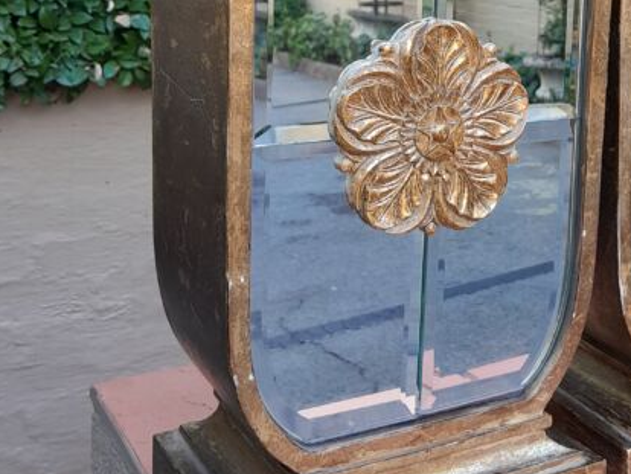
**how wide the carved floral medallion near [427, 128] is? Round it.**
11 cm.

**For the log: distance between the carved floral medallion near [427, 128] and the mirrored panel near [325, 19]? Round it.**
8 cm.

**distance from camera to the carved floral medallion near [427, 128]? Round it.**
75 cm.

